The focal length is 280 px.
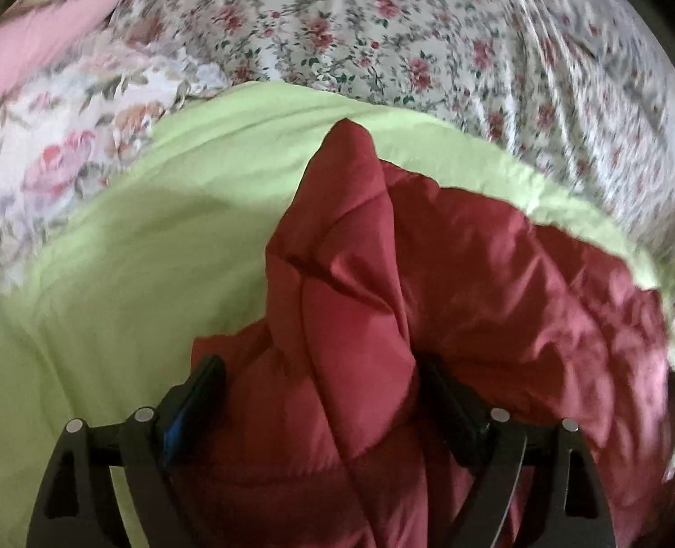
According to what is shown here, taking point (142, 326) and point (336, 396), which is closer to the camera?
point (336, 396)

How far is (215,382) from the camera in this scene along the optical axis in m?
0.089

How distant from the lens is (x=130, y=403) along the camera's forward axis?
0.120 m

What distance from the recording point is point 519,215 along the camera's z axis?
124mm

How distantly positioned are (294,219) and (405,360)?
6.4 cm

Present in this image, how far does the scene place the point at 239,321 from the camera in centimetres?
17.2

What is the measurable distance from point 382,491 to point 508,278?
0.092 m

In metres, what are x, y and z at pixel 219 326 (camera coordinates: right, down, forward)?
(-0.076, 0.034, 0.166)

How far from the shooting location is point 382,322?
8.2cm

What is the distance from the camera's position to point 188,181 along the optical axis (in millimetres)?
232

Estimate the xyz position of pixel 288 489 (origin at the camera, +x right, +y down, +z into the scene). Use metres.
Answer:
(-0.013, 0.062, 0.061)

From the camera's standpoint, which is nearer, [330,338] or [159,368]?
[330,338]

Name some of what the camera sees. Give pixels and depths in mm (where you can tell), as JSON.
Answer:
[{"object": "dark red quilted jacket", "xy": [493, 293], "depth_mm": 98}, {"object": "floral pillow", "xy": [65, 145]}, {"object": "light green sheet", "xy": [133, 266], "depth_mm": 175}]

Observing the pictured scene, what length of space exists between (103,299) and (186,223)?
96 mm

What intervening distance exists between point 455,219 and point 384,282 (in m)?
0.050

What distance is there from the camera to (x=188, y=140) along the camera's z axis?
0.850 ft

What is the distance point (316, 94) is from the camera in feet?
1.040

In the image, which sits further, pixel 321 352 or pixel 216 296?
pixel 216 296
